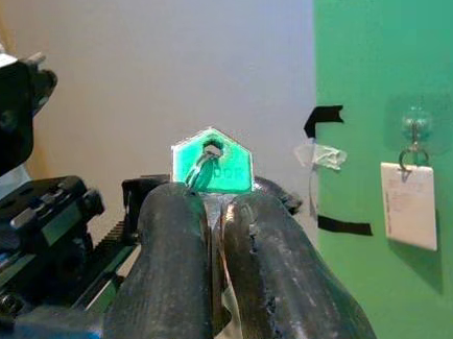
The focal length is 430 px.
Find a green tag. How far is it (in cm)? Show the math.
Location: (211, 163)
Edges: (172, 160), (252, 160)
Apparent span = 252 - 172 = 80 px
Real span ≈ 2.1 cm
Depth = focal length · real span / apparent span = 430 · 2.1 / 80 = 11.3 cm
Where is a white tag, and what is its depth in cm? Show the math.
Location: (408, 192)
Edges: (384, 207), (435, 205)
Apparent span = √((435 - 384)² + (207 - 205)²) = 51 px
Real span ≈ 4.2 cm
Depth = focal length · real span / apparent span = 430 · 4.2 / 51 = 35.4 cm
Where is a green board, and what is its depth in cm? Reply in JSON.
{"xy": [415, 23], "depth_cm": 31.6}
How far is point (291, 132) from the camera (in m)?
0.432
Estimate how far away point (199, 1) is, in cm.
45.8
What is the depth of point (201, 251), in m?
0.073
